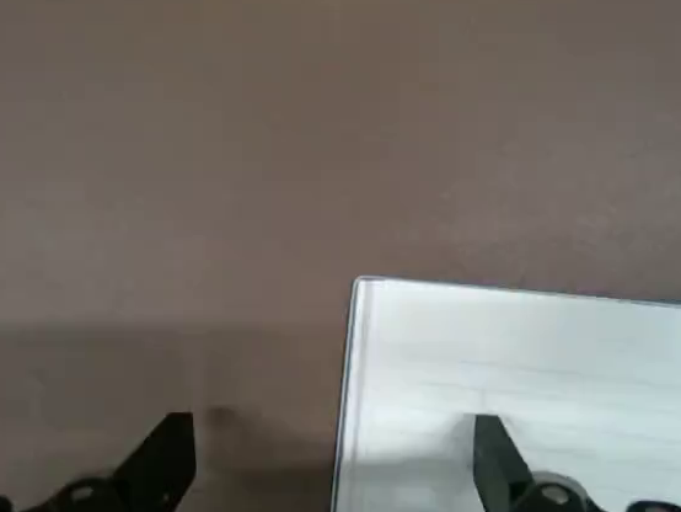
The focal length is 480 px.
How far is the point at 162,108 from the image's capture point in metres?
0.170

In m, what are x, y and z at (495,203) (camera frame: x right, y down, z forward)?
(0.053, -0.018, 0.162)

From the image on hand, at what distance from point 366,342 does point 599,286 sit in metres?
0.082

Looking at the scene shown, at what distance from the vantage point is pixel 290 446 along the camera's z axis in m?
0.159

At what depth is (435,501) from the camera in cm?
14.6

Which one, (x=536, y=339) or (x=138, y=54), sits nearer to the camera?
(x=536, y=339)

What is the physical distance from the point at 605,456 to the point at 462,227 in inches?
3.32

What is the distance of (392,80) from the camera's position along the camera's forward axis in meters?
0.167

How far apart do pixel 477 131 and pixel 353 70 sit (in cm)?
4.8

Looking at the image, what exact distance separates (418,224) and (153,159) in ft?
0.311

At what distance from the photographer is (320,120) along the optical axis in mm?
167

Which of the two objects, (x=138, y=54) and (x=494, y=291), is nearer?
(x=494, y=291)

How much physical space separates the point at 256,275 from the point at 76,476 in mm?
91

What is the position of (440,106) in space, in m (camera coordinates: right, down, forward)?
(0.035, -0.052, 0.165)

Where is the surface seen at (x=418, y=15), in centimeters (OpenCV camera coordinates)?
(2.8, -8.5, 16.8)

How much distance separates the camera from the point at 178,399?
16.2cm

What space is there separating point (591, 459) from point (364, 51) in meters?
0.154

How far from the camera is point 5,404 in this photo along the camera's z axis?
0.165 metres

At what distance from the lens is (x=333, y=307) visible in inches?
6.37

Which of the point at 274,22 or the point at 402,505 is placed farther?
the point at 274,22

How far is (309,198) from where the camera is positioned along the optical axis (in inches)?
6.50
